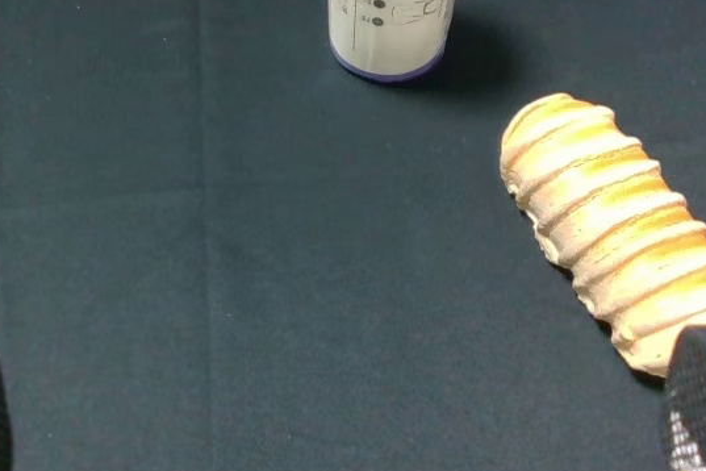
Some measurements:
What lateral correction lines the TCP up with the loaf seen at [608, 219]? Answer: 12.9 cm right, approximately.
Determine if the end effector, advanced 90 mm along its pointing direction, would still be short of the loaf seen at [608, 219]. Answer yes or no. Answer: yes
